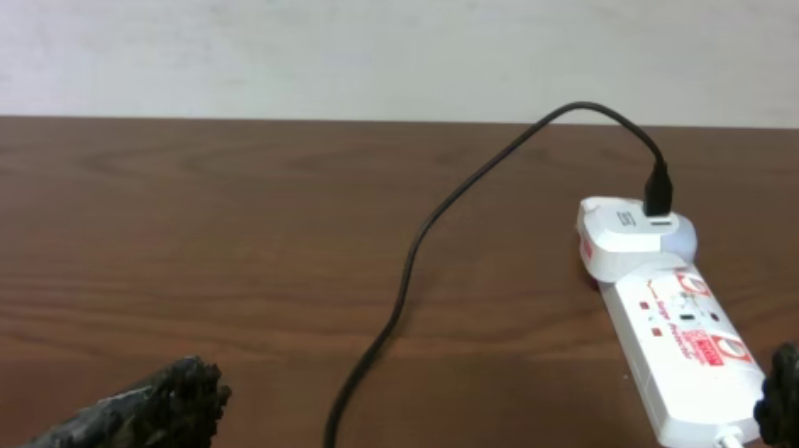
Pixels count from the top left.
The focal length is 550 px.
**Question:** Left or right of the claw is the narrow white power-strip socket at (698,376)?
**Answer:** right

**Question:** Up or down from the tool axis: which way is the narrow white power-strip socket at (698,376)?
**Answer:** down

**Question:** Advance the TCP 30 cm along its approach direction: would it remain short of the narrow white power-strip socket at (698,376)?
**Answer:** no

